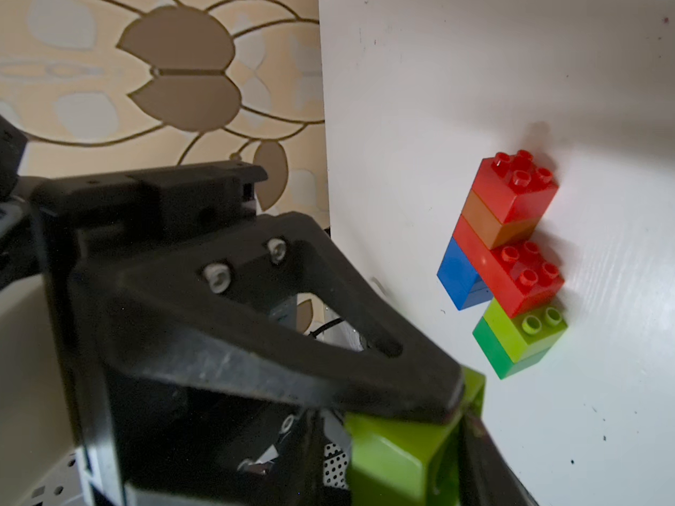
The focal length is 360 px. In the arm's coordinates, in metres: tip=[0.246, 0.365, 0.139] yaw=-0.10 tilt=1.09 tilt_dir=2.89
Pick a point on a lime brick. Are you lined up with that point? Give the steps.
Lime brick: at (401, 474)
Where the gripper would land if it went straight down: (660, 311)
Offset right in the image ≈ 0.012 m, ignoring height (the point only appears left of the landing spot because of the viewpoint)
Offset up in the image ≈ 0.002 m
Image right, in the arm's axes = (cos(yaw), sin(yaw)) = (cos(-0.10), sin(-0.10)) = (0.995, -0.100)
Image up, in the arm's axes = (-sin(yaw), cos(yaw)) = (0.100, 0.995)
Move = offset right × image right + offset up × image up = 0.012 × (0.995, -0.100) + 0.002 × (0.100, 0.995) = (0.012, 0.001) m
New position = tip + move = (0.246, 0.365) + (0.012, 0.001) = (0.258, 0.366) m
Distance to move = √(0.012² + 0.001²) = 0.012 m
Lined up (within 0.02 m)? 0.012 < 0.02, so yes
